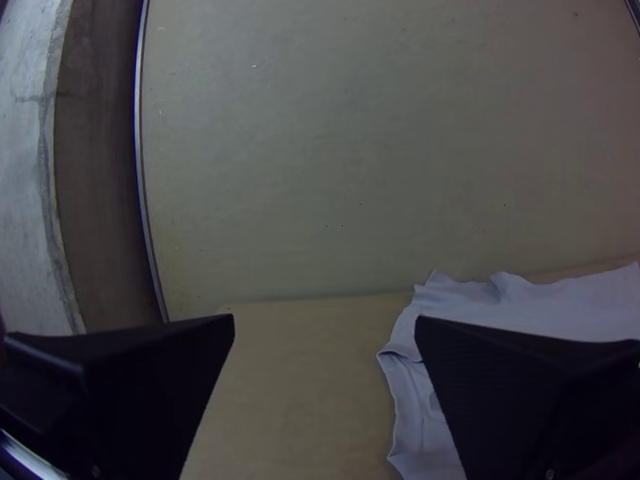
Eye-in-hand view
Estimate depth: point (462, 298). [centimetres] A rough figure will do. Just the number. 45
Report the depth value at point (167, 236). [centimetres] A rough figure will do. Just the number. 60
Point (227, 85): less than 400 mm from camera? no
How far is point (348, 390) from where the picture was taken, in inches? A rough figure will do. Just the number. 11
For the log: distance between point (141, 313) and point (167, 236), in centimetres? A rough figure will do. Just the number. 19
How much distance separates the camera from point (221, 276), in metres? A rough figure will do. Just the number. 0.61
